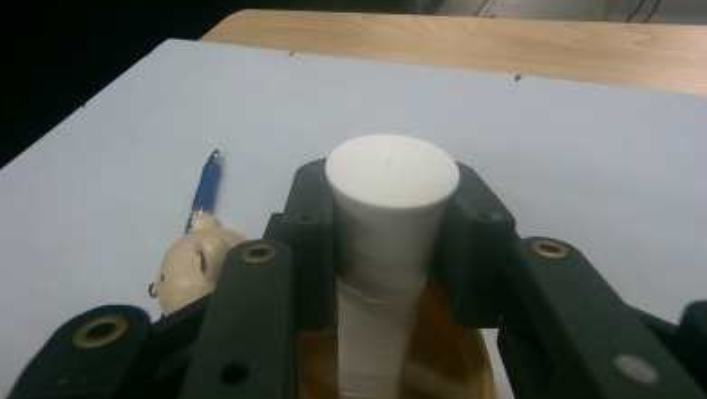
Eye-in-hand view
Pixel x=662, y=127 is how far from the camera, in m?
0.200 m
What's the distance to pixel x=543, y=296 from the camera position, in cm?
6.2 cm
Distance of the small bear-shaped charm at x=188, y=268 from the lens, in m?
0.077 m
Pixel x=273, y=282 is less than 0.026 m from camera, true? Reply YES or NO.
NO
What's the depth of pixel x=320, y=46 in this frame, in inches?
15.2 in
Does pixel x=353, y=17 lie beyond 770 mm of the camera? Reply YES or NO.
NO
